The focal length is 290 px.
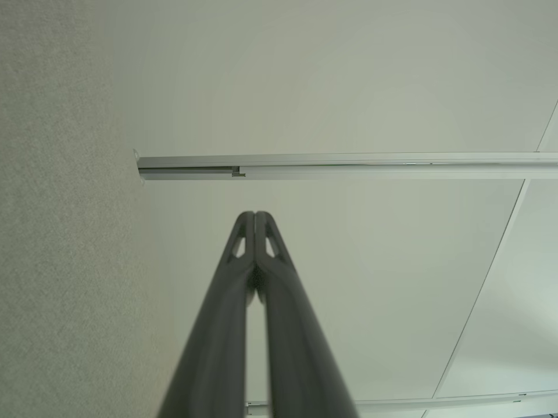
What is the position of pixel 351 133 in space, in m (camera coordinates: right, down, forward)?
(0.166, -0.174, 0.665)

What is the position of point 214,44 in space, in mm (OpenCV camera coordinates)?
(-130, -332, 556)

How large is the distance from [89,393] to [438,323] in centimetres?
100.8

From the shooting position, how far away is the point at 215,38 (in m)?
0.550

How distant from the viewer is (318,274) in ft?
2.717

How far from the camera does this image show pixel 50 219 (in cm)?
19.9

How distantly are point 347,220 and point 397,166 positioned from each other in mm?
177

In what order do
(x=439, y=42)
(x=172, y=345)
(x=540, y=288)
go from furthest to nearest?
(x=540, y=288) → (x=439, y=42) → (x=172, y=345)

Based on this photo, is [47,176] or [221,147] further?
[221,147]

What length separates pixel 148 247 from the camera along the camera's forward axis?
1.339 feet

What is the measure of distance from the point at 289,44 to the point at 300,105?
0.125 metres

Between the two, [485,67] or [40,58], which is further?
[485,67]

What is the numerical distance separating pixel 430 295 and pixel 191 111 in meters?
0.856

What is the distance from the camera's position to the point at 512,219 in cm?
78.7

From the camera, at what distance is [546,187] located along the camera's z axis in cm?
75.3

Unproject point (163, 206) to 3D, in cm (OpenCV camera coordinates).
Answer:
(-29.3, -0.5, 70.1)

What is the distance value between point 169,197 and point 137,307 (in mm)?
378

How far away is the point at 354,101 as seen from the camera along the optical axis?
0.633m

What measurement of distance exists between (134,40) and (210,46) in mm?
159

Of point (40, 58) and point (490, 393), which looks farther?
point (490, 393)

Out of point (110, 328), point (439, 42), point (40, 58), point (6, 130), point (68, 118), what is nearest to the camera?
point (6, 130)

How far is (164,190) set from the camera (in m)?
0.687

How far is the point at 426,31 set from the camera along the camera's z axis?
575 mm
